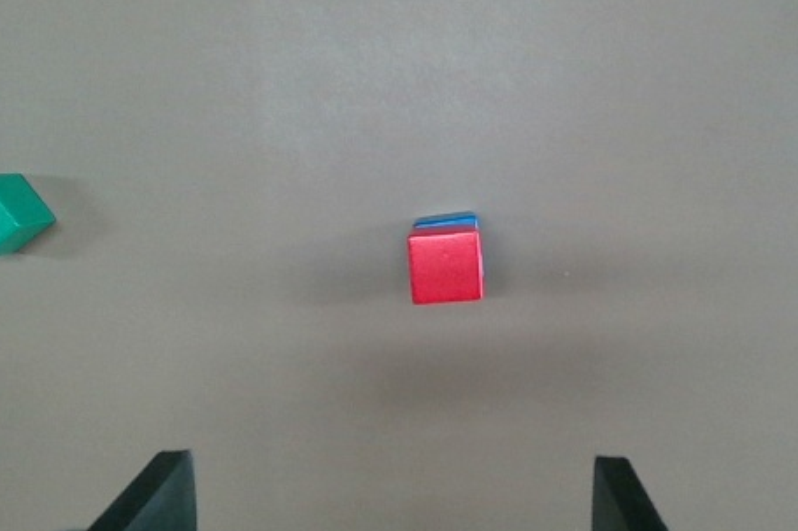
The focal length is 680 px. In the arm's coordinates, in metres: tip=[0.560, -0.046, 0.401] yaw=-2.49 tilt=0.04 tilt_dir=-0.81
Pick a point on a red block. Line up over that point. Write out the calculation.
Red block: pixel (444, 265)
Where the gripper would land: (427, 275)
Offset right in the image ≈ 0.011 m
Offset up in the image ≈ 0.007 m
Image right, in the arm's axes = (cos(yaw), sin(yaw)) = (cos(-2.49), sin(-2.49)) = (-0.795, -0.606)
Image up, in the arm's axes = (-sin(yaw), cos(yaw)) = (0.606, -0.795)
Move = offset right * image right + offset up * image up = 0.011 * (-0.795, -0.606) + 0.007 * (0.606, -0.795) = (-0.005, -0.012) m
Goal = tip + move = (0.560, -0.046) + (-0.005, -0.012) = (0.555, -0.058) m
Distance to move = sqrt((-0.005)^2 + (-0.012)^2) = 0.013 m
Lined up before the move (within 0.02 m)? 0.013 < 0.02, so yes
